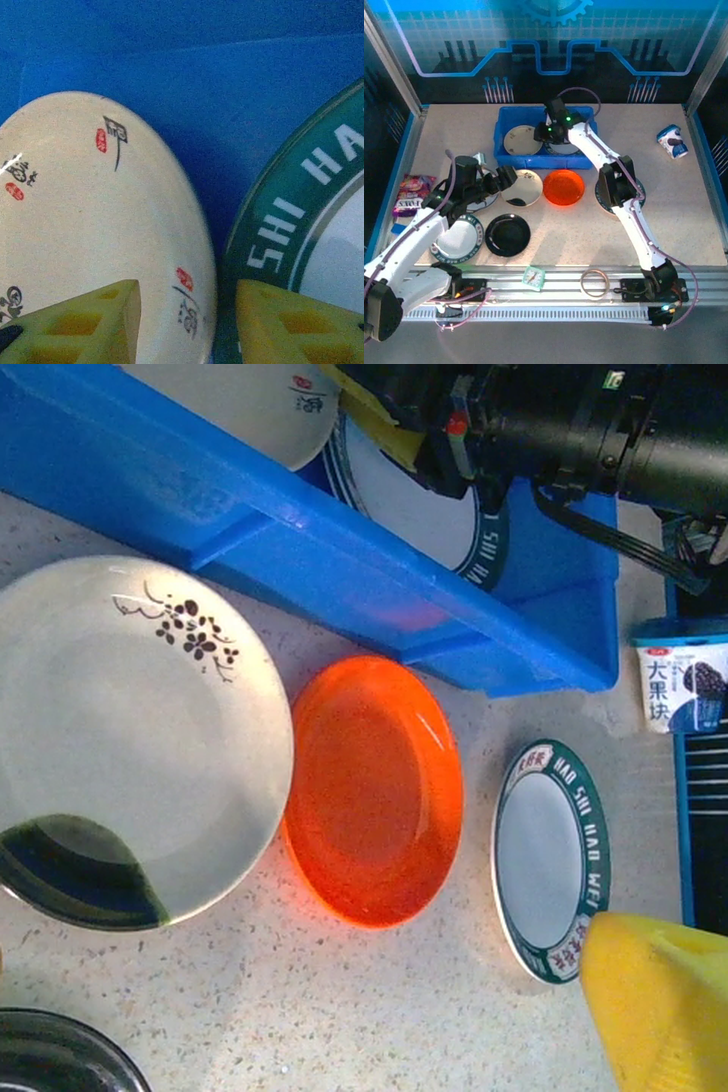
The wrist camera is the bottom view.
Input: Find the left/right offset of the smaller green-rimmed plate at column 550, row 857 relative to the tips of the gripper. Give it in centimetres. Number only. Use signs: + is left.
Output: -20.8
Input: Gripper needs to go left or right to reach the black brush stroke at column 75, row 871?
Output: left
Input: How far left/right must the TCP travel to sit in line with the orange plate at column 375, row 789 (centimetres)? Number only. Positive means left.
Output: -5.1
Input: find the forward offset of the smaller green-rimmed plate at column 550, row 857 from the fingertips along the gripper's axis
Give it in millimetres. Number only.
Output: 304
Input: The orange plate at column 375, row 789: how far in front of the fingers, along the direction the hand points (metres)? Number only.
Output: 0.226
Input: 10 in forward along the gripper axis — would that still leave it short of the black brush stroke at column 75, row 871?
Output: no
